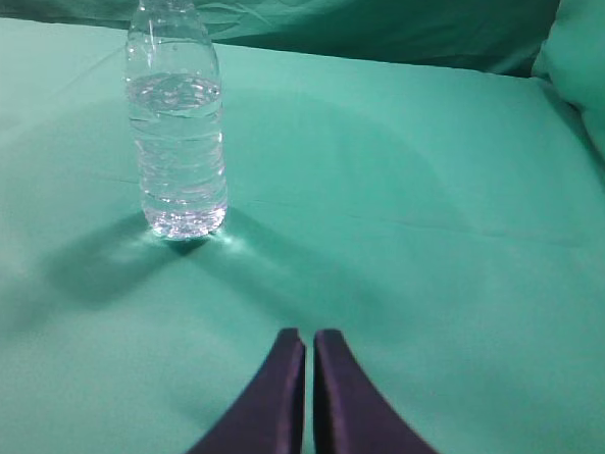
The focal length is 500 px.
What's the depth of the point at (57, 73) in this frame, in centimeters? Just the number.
59.1
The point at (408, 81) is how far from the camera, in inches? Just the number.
24.1
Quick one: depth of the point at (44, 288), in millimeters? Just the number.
325
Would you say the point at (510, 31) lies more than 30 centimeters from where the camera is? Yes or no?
Yes.
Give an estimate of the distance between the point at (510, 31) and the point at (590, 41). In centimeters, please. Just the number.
15.0
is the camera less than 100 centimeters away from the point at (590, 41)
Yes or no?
Yes.
